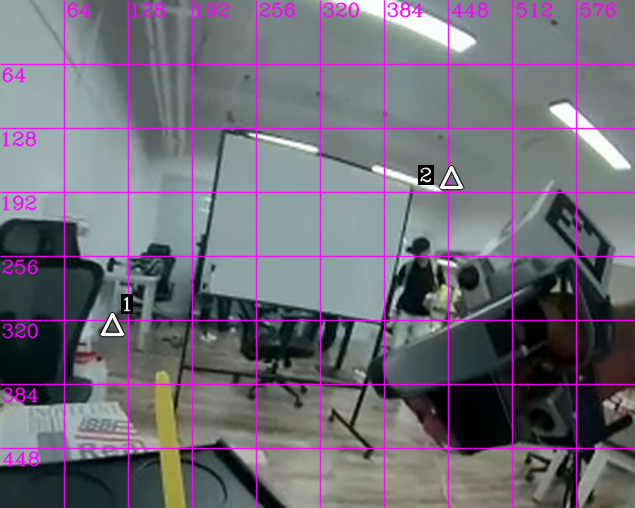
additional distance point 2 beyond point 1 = 2.2 m
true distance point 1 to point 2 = 5.3 m
